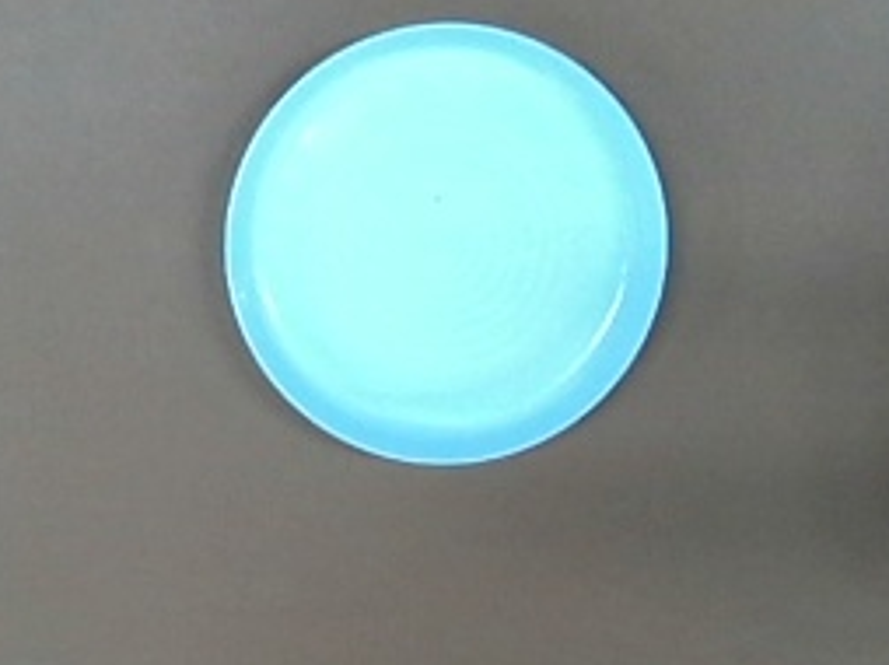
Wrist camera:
how wide is the light blue plate, more than 8 cm?

Yes

What's the distance from my viewpoint to the light blue plate? Tell me briefly.

Estimated at 58.7 cm.

